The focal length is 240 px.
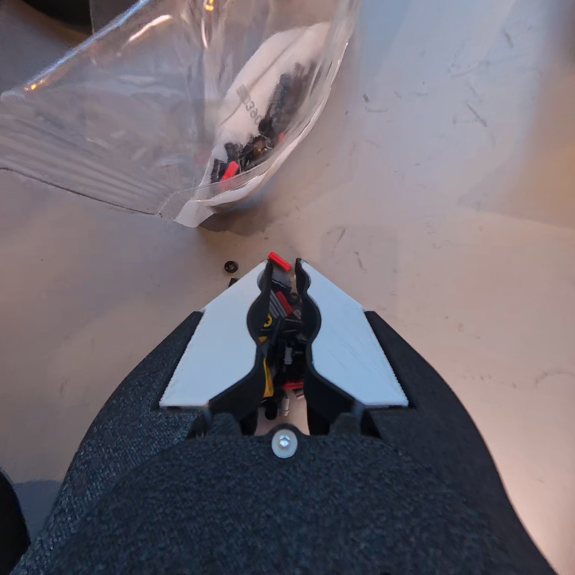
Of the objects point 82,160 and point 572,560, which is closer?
point 82,160

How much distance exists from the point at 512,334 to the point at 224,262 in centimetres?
18.6

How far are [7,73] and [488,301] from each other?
0.355 meters

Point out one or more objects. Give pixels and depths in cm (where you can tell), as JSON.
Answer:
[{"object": "small black ring", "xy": [231, 266]}, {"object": "bag", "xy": [124, 109], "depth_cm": 5.6}, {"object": "red pin", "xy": [279, 260], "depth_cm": 15.1}]

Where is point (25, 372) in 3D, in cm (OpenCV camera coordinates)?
(-16.6, 5.4, 15.3)

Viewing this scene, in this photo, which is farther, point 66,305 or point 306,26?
point 66,305

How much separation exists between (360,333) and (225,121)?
0.273ft

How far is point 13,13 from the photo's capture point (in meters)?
0.168

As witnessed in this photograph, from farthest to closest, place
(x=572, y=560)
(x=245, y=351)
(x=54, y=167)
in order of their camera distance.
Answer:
(x=572, y=560), (x=245, y=351), (x=54, y=167)

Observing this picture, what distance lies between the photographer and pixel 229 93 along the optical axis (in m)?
0.072

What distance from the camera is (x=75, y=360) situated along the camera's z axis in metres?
0.153

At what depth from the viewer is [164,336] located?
0.154 metres

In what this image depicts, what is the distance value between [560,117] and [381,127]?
0.382 ft

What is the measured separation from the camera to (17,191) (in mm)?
161

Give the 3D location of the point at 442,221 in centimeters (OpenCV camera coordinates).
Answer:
(10.0, -4.2, 15.5)

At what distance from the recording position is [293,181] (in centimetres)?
15.9

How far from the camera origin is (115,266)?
0.514ft

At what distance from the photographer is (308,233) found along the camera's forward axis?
6.16 inches
